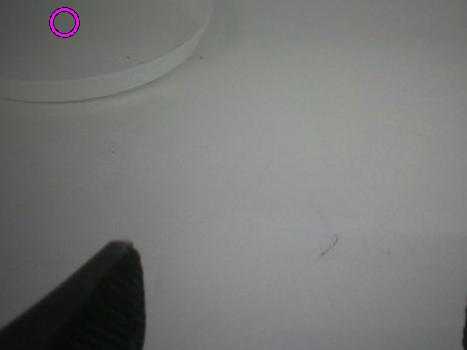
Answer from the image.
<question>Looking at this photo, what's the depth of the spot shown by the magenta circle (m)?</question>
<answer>0.469</answer>
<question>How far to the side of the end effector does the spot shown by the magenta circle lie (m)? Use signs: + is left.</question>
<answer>+0.158</answer>
